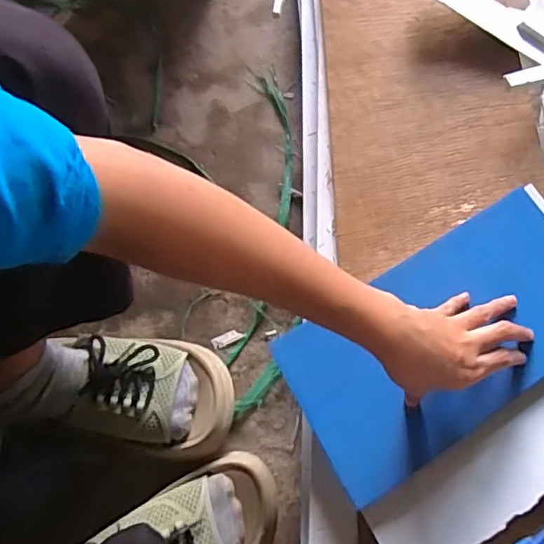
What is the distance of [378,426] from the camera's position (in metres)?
0.488

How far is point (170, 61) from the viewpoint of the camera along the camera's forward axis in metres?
0.760

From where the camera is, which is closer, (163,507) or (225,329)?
(163,507)

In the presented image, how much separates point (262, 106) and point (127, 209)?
453 mm

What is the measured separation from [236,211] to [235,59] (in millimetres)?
493

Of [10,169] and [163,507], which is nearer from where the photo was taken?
[10,169]

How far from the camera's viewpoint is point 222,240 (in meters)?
0.317

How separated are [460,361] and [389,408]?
97mm

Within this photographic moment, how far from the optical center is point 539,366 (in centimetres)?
46.7

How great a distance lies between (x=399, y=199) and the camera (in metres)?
0.556

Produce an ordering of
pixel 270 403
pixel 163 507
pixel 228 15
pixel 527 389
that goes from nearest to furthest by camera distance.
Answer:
pixel 527 389, pixel 163 507, pixel 270 403, pixel 228 15

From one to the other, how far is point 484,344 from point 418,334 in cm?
8.0

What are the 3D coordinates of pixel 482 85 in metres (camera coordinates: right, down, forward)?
(0.237, -0.210, 0.572)

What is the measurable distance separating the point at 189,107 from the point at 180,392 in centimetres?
36.3

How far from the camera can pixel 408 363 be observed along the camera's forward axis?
398 mm

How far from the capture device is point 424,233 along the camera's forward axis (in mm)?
542

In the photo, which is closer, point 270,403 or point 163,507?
point 163,507

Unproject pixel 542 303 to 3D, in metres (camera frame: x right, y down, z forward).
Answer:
(0.249, 0.028, 0.485)

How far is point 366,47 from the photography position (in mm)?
607

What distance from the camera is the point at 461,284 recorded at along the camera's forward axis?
1.643 feet

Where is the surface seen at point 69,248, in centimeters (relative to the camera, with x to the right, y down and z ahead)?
(-9.2, -1.4, 28.3)

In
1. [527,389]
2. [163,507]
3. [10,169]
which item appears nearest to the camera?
[10,169]

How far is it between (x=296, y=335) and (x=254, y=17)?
472mm
